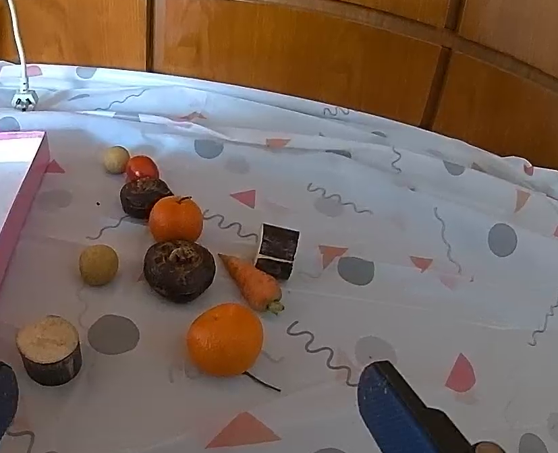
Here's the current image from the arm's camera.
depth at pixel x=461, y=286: 0.33 m
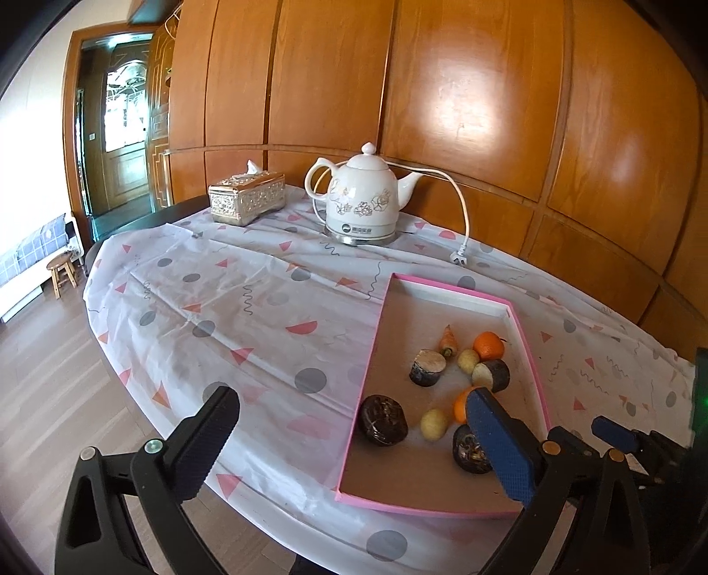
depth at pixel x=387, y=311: 0.35 m
